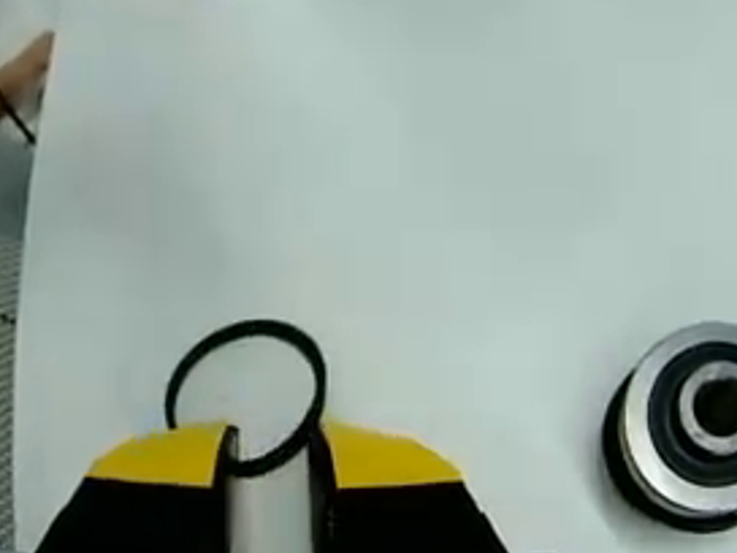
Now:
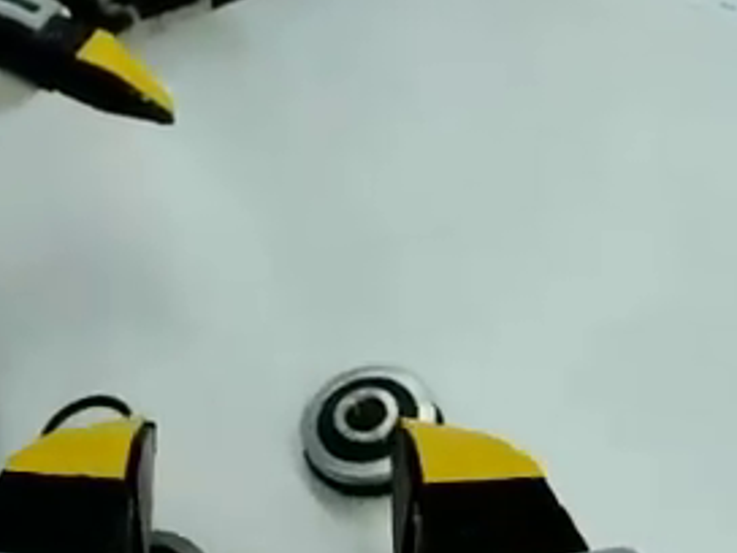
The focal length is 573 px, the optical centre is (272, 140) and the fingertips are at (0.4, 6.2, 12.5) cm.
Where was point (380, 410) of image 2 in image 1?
out of view
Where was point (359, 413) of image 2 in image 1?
[710, 400]
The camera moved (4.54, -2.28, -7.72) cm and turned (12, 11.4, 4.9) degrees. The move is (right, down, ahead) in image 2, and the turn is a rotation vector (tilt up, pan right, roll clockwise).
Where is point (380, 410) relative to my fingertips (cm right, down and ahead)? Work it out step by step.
In image 1: out of view, so can't triangulate
Depth ≈ 15.6 cm
Right of the camera ≈ 3.2 cm
Down from the camera ≈ 8.1 cm
From the fingertips = (right, down, depth) - fingertips = (3.2, 8.1, 15.6) - (0.4, 6.2, 12.5) = (2.8, 1.9, 3.1) cm
Between the fingers? no
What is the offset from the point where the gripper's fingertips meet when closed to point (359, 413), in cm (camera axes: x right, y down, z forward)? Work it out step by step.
In image 1: (710, 400)
Lens distortion: too large to triangulate
Depth ≈ 15.8 cm
Right of the camera ≈ 2.6 cm
Down from the camera ≈ 8.2 cm
From the fingertips = (right, down, depth) - fingertips = (2.6, 8.2, 15.8) - (0.4, 6.2, 12.5) = (2.2, 2.0, 3.3) cm
Between the fingers? no
